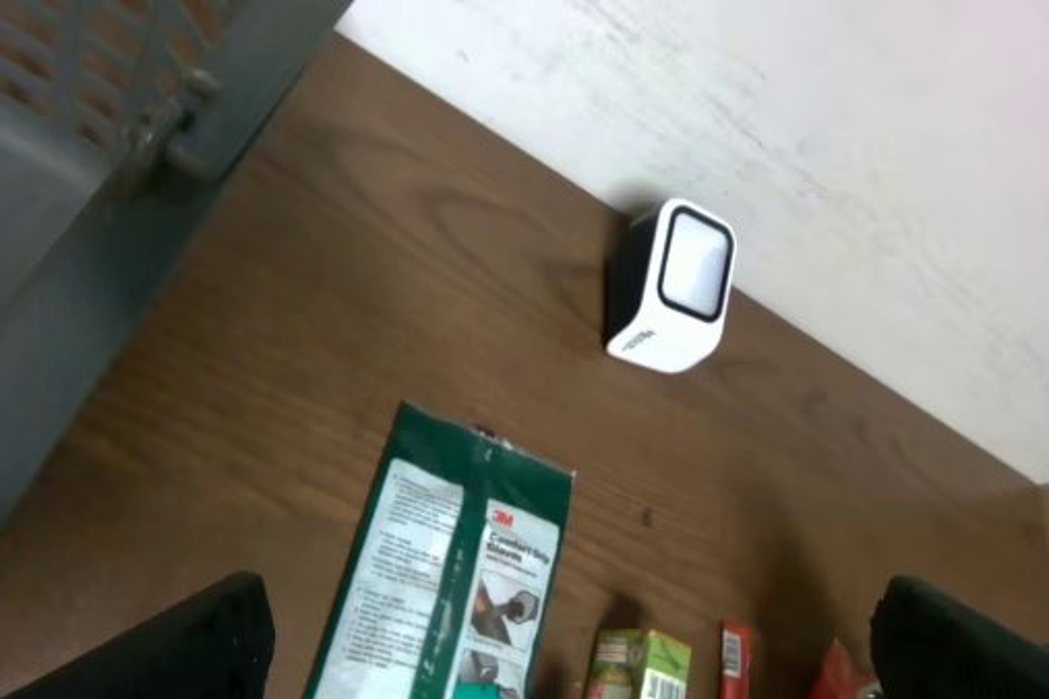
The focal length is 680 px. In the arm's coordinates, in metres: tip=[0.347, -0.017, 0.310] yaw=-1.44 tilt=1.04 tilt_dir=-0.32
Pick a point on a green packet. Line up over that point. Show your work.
Green packet: pixel (431, 637)
Spot straight below the gripper: (182, 654)
Offset right in the image ~ 0.126 m
Offset up in the image ~ 0.013 m
Image right, in the arm's axes = (cos(yaw), sin(yaw)) = (cos(-1.44), sin(-1.44)) = (0.130, -0.991)
Image up, in the arm's axes = (-sin(yaw), cos(yaw)) = (0.991, 0.130)
Move = offset right * image right + offset up * image up = 0.126 * (0.130, -0.991) + 0.013 * (0.991, 0.130) = (0.029, -0.123) m
Target = tip + move = (0.347, -0.017) + (0.029, -0.123) = (0.376, -0.140) m
Length of the move = sqrt(0.029**2 + (-0.123)**2) = 0.126 m
Lined up to begin with (within 0.02 m)? 0.126 >= 0.02, so no
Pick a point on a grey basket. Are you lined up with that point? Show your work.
Grey basket: pixel (87, 104)
Spot straight below the gripper: (182, 654)
Offset right in the image ~ -0.105 m
Offset up in the image ~ 0.238 m
Image right, in the arm's axes = (cos(yaw), sin(yaw)) = (cos(-1.44), sin(-1.44)) = (0.130, -0.991)
Image up, in the arm's axes = (-sin(yaw), cos(yaw)) = (0.991, 0.130)
Move = offset right * image right + offset up * image up = -0.105 * (0.130, -0.991) + 0.238 * (0.991, 0.130) = (0.222, 0.135) m
Target = tip + move = (0.347, -0.017) + (0.222, 0.135) = (0.569, 0.118) m
Length of the move = sqrt(0.222**2 + 0.135**2) = 0.260 m
Lined up (within 0.02 m)? 0.260 >= 0.02, so no
